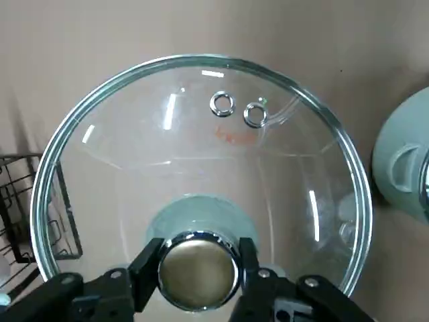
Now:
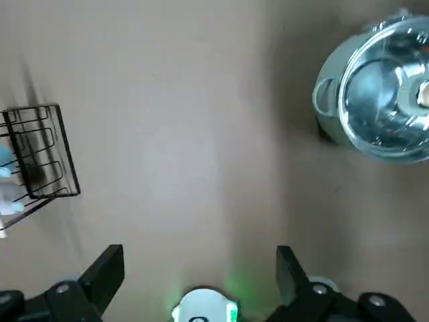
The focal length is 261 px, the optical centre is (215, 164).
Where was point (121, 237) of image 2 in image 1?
hidden
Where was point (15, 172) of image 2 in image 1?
[1, 234]
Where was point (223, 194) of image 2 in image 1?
hidden
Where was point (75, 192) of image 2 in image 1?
[76, 253]
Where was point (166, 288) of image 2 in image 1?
out of view
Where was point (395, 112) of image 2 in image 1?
out of view
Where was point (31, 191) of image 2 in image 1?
[19, 253]
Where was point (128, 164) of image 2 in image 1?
[142, 224]
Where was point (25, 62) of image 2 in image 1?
[15, 102]
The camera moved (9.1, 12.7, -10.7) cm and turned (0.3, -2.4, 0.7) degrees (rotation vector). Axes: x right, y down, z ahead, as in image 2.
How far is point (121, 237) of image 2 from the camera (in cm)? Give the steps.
In image 1: hidden, so can't triangulate
Depth by eye ≈ 69.9 cm
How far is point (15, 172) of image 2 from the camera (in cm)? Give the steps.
In image 1: (1, 234)
Lens distortion: small
Without the rotation = (1, 234) rotated by (-0.3, 2.4, -0.7) degrees = (19, 236)
Disparity in y = 236 - 172 = 64 px
Pixels from centre = 236 - 164 = 72 px
Depth = (focal length × move down - pixels from centre × move ahead) / disparity = (261 × 12.7 - 72 × (-10.7)) / 64 = (3314.7 - (-770.4)) / 64 = 4085.1 / 64 = 63.8 cm
